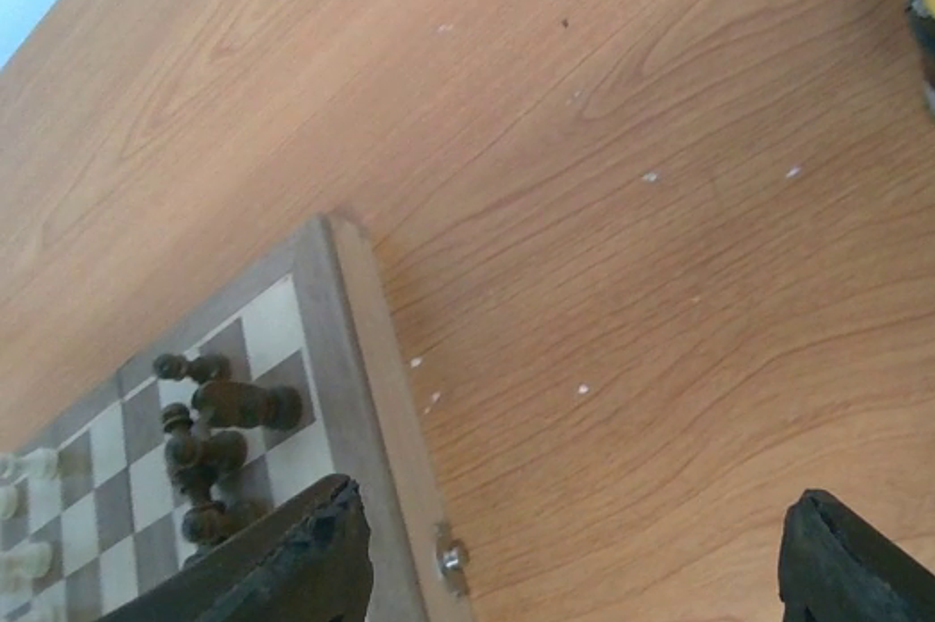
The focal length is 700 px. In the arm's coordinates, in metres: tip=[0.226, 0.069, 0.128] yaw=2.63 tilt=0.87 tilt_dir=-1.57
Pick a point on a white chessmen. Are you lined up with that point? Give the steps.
White chessmen: at (38, 463)
Spot straight below the gripper: (799, 480)
Offset right in the picture ≈ -0.353 m
Offset up in the picture ≈ 0.005 m
Picture right, in the arm's axes = (cos(yaw), sin(yaw)) = (cos(2.63), sin(2.63)) = (-0.872, 0.490)
Picture up, in the arm's axes = (-sin(yaw), cos(yaw)) = (-0.490, -0.872)
Move = offset right × picture right + offset up × picture up = -0.353 × (-0.872, 0.490) + 0.005 × (-0.490, -0.872) = (0.305, -0.177) m
Goal = tip + move = (0.226, 0.069) + (0.305, -0.177) = (0.531, -0.108) m
Length of the move = √(0.305² + (-0.177)²) = 0.353 m
Lined up (within 0.02 m)? 0.353 ≥ 0.02, so no
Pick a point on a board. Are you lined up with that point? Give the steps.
Board: at (283, 326)
Spot straight below the gripper: (799, 480)
Offset right in the picture ≈ -0.191 m
Offset up in the picture ≈ 0.058 m
Picture right, in the arm's axes = (cos(yaw), sin(yaw)) = (cos(2.63), sin(2.63)) = (-0.872, 0.490)
Picture up, in the arm's axes = (-sin(yaw), cos(yaw)) = (-0.490, -0.872)
Move = offset right × picture right + offset up × picture up = -0.191 × (-0.872, 0.490) + 0.058 × (-0.490, -0.872) = (0.138, -0.144) m
Goal = tip + move = (0.226, 0.069) + (0.138, -0.144) = (0.364, -0.075) m
Length of the move = √(0.138² + (-0.144)²) = 0.199 m
Lined up (within 0.02 m)? 0.199 ≥ 0.02, so no
